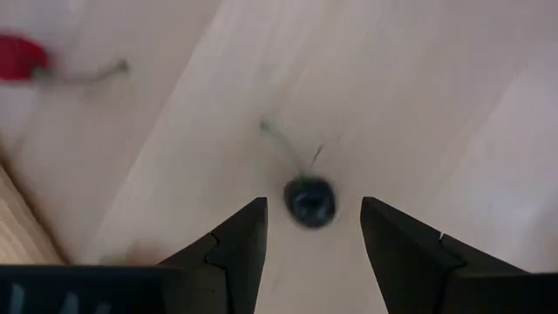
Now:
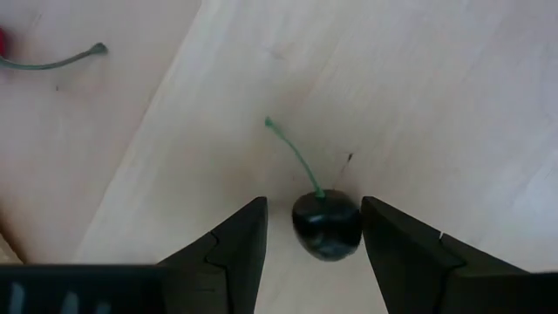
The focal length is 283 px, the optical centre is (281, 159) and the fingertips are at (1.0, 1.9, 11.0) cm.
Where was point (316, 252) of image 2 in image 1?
[302, 224]
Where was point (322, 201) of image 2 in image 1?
[304, 181]
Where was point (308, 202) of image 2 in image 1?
[293, 184]
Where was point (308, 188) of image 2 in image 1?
[293, 174]
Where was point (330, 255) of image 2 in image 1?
[313, 225]
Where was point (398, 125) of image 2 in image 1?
[362, 118]
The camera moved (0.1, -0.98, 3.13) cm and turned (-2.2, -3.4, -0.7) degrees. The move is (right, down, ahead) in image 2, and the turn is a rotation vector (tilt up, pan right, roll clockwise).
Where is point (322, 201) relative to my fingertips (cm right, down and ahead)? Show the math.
In image 1: (304, 181)
Lens distortion: small
Corrected for the turn = (304, 181) rotated by (2.2, 3.4, 0.7) degrees = (321, 171)
Shift in y = 171 − 201 = -30 px
Pixels from centre = 171 − 159 = 12 px
Depth = (focal length × move down − pixels from centre × move ahead) / shift = (283 × (-0.98) − 12 × 3.13) / (-30) = (-277.34 − 37.56) / (-30) = -314.9 / (-30) = 10.5 cm
Right of the camera = (x − centre x) × depth / focal length = (322 − 281) × 10.5 / 283 = 1.5 cm
Down from the camera = (y − centre y) × depth / focal length = (201 − 159) × 10.5 / 283 = 1.6 cm
From the fingertips = (right, down, depth) − fingertips = (1.5, 1.6, 10.5) − (1.0, 1.9, 11.0) = (0.5, -0.3, -0.5) cm
Between the fingers? yes
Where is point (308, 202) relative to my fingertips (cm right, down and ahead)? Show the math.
In image 1: (293, 184)
Lens distortion: small
Corrected for the turn = (293, 184) rotated by (2.2, 3.4, 0.7) degrees = (310, 173)
Shift in y = 173 − 202 = -29 px
Pixels from centre = 173 − 159 = 14 px
Depth = (focal length × move down − pixels from centre × move ahead) / shift = (283 × (-0.98) − 14 × 3.13) / (-29) = (-277.34 − 43.82) / (-29) = -321.16 / (-29) = 11.1 cm
Right of the camera = (x − centre x) × depth / focal length = (308 − 281) × 11.1 / 283 = 1.1 cm
Down from the camera = (y − centre y) × depth / focal length = (202 − 159) × 11.1 / 283 = 1.7 cm
From the fingertips = (right, down, depth) − fingertips = (1.1, 1.7, 11.1) − (1.0, 1.9, 11.0) = (0.1, -0.2, 0.1) cm
Between the fingers? yes
